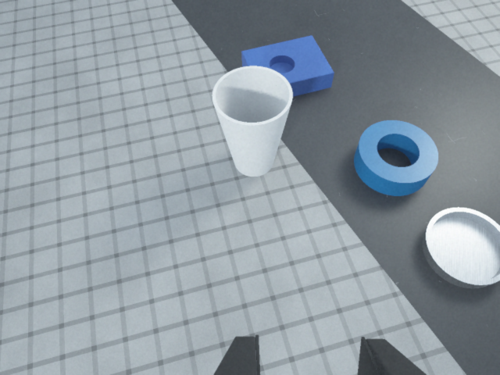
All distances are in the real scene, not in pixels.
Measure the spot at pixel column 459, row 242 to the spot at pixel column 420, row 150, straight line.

Around 73 millimeters.

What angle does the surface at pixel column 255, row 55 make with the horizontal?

Around 0°.

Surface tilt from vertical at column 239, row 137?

Around 8°.

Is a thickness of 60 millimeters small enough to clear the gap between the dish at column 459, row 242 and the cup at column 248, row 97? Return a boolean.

True

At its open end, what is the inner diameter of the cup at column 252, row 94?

Around 49 millimeters.

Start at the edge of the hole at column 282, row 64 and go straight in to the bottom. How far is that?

Around 8 millimeters.

